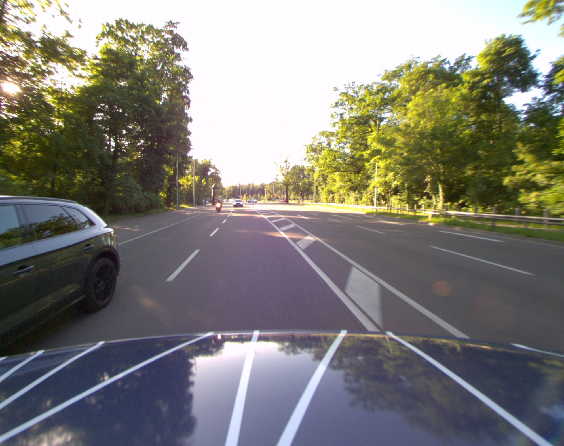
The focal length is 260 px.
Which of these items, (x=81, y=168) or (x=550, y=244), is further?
(x=81, y=168)

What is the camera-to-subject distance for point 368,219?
757 inches

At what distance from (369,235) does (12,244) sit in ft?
35.7

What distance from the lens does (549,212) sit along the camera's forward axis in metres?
14.4

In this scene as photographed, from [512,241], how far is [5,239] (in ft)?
44.7

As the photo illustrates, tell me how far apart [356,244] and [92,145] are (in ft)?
59.8

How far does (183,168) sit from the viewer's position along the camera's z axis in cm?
3836

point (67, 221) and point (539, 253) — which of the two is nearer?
point (67, 221)

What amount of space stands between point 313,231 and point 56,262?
411 inches

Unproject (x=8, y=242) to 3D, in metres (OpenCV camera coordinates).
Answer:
(-2.99, 0.21, 2.55)

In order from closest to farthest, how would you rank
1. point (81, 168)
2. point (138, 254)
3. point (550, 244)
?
1. point (138, 254)
2. point (550, 244)
3. point (81, 168)

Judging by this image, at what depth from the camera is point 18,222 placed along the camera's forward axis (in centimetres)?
254

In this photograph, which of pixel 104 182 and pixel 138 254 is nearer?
pixel 138 254

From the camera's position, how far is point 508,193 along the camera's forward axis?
1869cm

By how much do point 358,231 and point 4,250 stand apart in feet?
38.9

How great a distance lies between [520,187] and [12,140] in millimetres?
29210

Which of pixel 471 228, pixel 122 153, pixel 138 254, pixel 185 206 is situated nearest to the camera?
pixel 138 254

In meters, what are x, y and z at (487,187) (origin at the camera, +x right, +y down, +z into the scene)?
(13.76, -2.48, 18.83)

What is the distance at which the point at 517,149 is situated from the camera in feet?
56.0

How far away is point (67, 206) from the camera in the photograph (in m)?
17.5

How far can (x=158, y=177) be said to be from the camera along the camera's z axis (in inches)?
1017

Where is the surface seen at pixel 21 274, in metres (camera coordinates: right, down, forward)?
(-2.57, 0.51, 2.35)

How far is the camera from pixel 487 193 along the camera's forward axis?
1978cm
